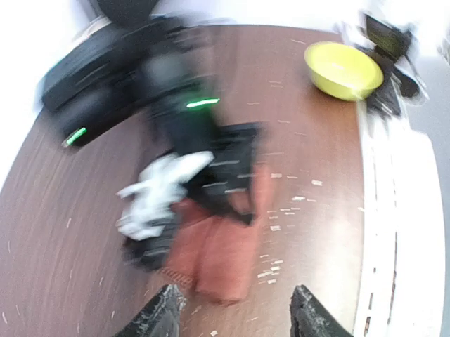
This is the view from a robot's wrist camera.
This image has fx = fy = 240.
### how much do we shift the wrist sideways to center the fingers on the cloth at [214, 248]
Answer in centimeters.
1.9 centimeters to the left

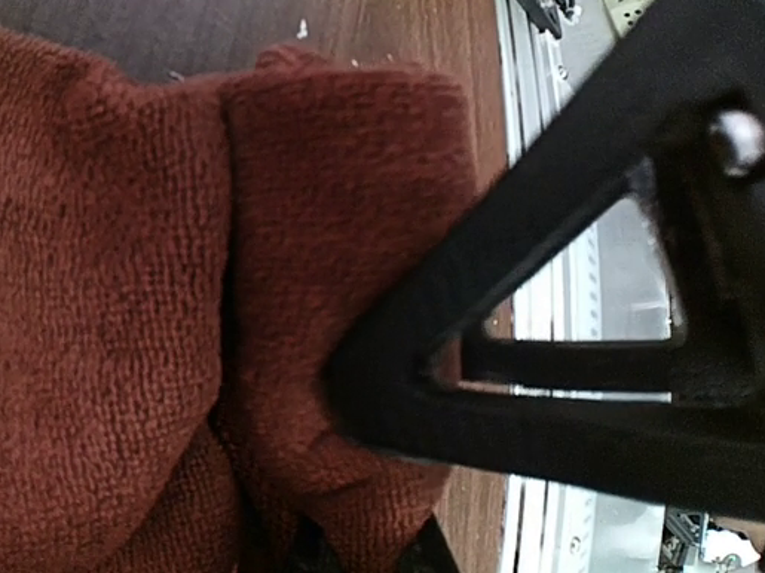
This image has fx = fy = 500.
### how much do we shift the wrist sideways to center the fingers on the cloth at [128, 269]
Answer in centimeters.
3.2 centimeters to the left

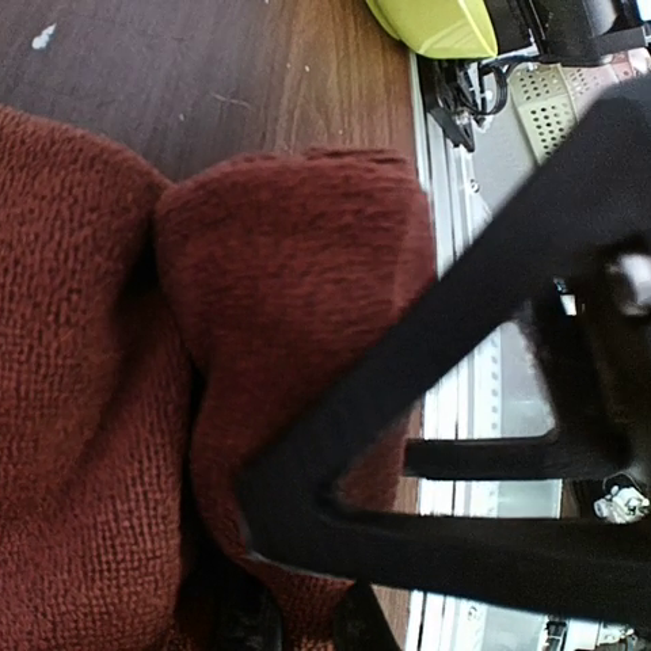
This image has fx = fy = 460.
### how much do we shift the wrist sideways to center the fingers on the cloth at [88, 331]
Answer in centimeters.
3.4 centimeters to the left

